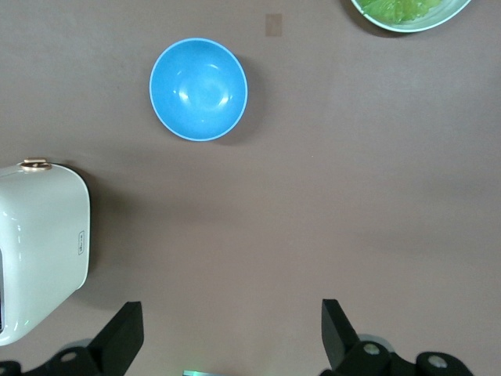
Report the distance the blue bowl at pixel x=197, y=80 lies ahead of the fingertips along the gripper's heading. 12.1in
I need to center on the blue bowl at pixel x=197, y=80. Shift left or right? left
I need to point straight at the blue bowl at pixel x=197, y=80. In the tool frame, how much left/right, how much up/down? 2.9in left and 8.0in up
